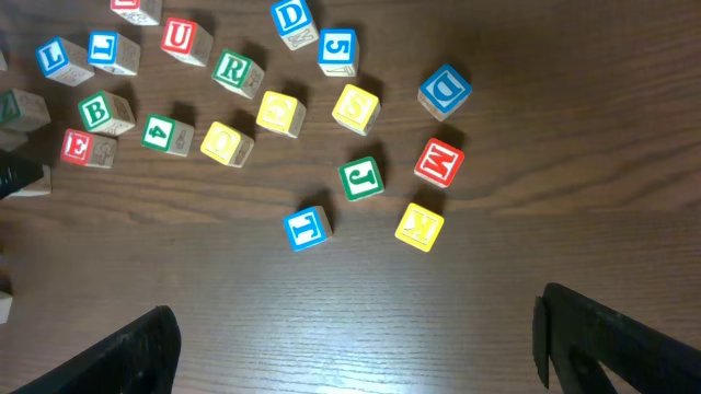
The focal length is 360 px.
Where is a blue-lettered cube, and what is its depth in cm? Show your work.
Position in the image: (446, 89)
Edge pixels: (429, 78), (458, 107)
Size in the image = sqrt((458 - 429)^2 + (107 - 78)^2) = 41 px
Actual size: about 3.2 cm
Depth = focal length * actual size / size in the image = 360 * 3.2 / 41 = 28.1 cm
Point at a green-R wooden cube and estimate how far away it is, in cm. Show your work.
Position in the image: (362, 178)
Edge pixels: (342, 185), (379, 173)
Size in the image = sqrt((379 - 342)^2 + (185 - 173)^2) = 39 px
Actual size: about 3.1 cm
Depth = focal length * actual size / size in the image = 360 * 3.1 / 39 = 28.6 cm
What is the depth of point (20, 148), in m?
0.376
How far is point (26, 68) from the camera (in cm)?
37.7
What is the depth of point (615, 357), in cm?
6.8
